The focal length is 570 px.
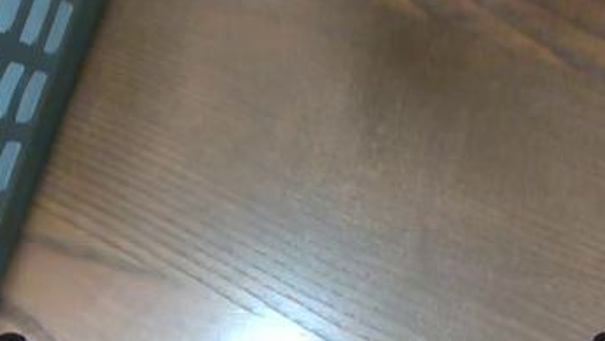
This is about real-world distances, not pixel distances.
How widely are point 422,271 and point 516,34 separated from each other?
0.133 m

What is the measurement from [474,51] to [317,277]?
0.145 meters

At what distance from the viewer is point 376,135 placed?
0.302 metres

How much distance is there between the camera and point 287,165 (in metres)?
0.307

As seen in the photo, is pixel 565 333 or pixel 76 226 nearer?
pixel 565 333

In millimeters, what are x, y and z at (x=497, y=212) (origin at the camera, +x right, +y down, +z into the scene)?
(100, 22, 292)

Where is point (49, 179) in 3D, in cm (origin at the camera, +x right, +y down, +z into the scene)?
(-14.5, 0.5, 32.4)

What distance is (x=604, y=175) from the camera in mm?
286

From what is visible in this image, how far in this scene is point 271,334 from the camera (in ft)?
0.997

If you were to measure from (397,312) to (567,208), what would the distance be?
0.331 feet

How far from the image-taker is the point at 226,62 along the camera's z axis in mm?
314

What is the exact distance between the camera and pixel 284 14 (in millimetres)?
312

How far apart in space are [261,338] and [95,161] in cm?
13.6

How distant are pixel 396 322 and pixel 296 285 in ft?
0.182

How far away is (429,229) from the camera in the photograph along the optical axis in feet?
0.971

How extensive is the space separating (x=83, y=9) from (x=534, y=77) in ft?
0.775

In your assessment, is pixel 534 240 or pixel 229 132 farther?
pixel 229 132

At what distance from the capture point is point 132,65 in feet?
1.055

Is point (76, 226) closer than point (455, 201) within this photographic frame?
No

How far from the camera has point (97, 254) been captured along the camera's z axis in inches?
12.55

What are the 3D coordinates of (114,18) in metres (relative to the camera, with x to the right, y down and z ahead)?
(-0.108, -0.087, 0.324)
